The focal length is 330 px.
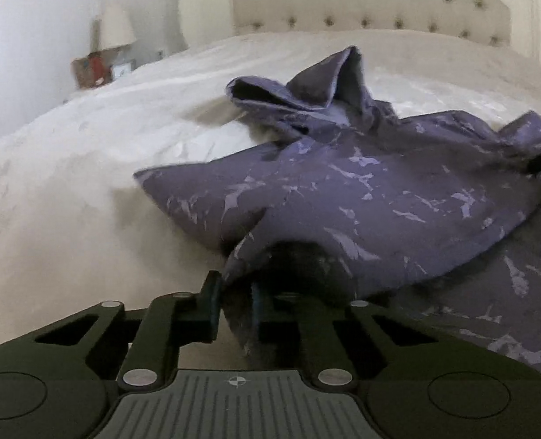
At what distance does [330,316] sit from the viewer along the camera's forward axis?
91mm

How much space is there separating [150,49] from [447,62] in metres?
1.457

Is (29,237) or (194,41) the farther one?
(194,41)

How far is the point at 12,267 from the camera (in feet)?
0.646

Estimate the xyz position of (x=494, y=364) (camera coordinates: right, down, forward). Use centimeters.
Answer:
(5.3, 3.4, 5.9)

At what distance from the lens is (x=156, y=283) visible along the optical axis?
0.645 ft

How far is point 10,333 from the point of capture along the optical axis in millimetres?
148

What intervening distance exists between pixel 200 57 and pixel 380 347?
107.7 cm

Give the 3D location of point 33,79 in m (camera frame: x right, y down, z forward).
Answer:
(-1.078, -0.646, 1.143)

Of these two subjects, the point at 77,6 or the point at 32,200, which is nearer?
the point at 32,200

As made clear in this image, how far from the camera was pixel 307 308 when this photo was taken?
9.5 cm

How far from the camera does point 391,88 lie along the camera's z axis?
0.588 meters

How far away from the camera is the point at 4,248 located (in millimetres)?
214

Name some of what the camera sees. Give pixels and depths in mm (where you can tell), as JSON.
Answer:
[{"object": "purple hooded jacket", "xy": [373, 192]}, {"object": "lamp", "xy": [116, 28], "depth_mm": 1359}, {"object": "white bed", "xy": [18, 196], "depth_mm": 284}]

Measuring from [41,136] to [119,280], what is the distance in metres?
0.403

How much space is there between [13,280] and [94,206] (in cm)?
10.6

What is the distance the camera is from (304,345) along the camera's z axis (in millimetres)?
75

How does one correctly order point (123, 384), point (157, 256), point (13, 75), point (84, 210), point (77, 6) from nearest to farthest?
point (123, 384), point (157, 256), point (84, 210), point (13, 75), point (77, 6)
